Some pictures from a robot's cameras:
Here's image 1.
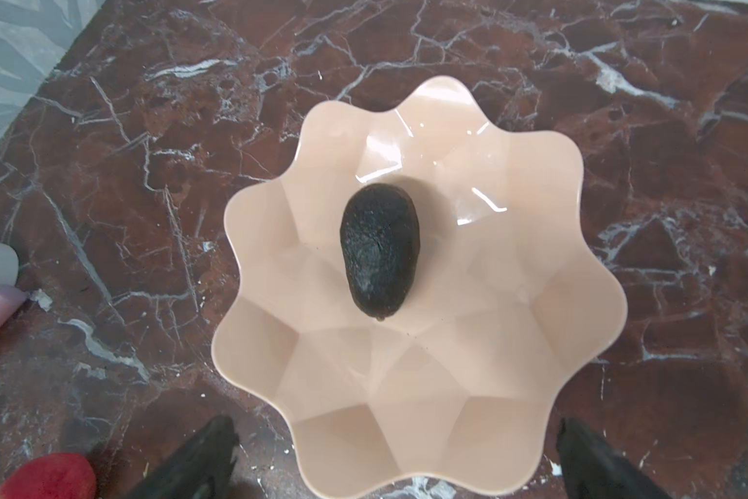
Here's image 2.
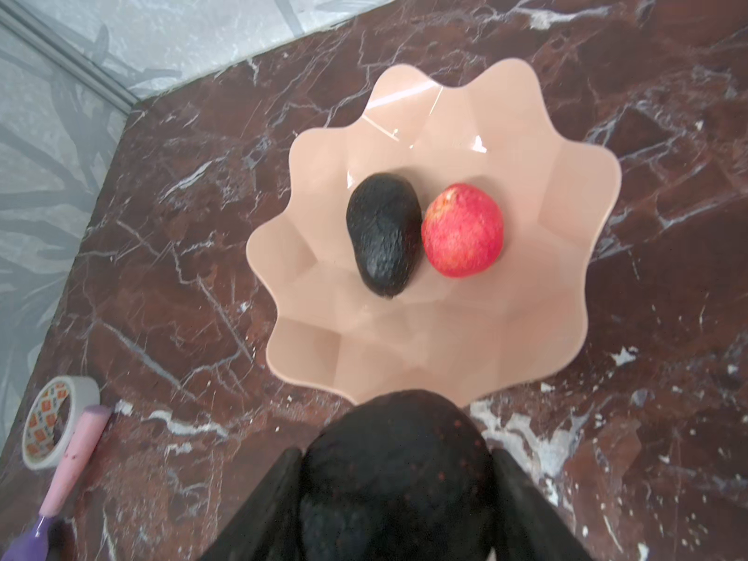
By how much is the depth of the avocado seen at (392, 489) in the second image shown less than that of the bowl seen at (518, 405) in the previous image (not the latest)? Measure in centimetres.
11.4 centimeters.
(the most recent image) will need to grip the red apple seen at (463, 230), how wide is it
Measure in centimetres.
~5.5 centimeters.
